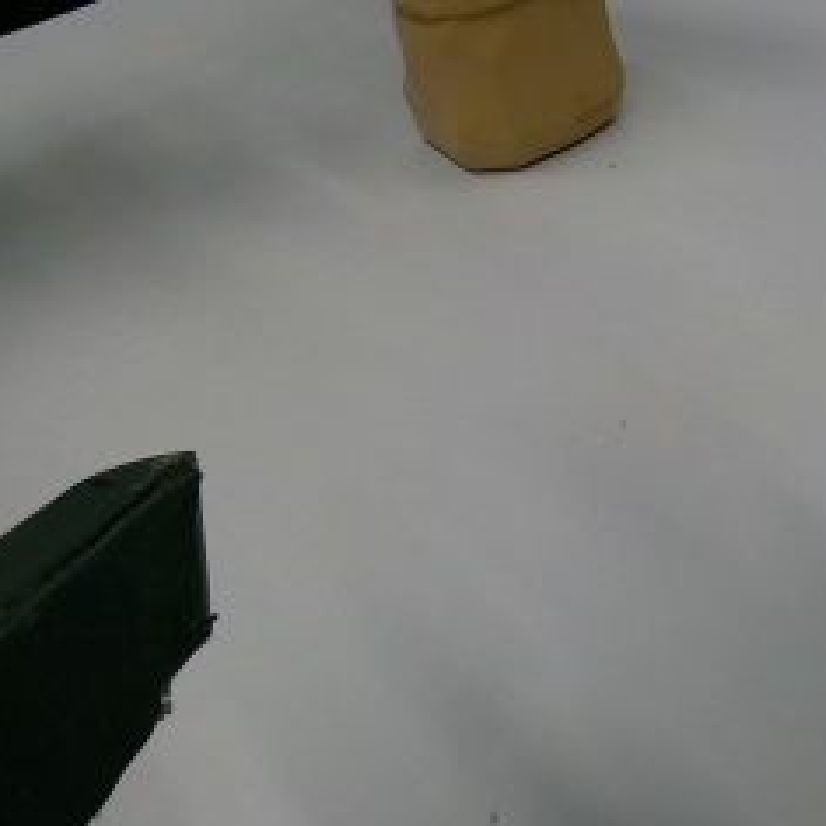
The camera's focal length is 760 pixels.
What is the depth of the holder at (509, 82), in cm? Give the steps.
True size ≈ 8.2 cm
Opposite edges: (404, 85), (621, 85)
Apparent size = 621 - 404 = 217 px
Depth = focal length * true size / apparent size = 760 * 8.2 / 217 = 28.7 cm
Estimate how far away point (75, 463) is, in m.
0.221
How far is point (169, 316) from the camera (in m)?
0.262
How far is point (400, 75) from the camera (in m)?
0.366
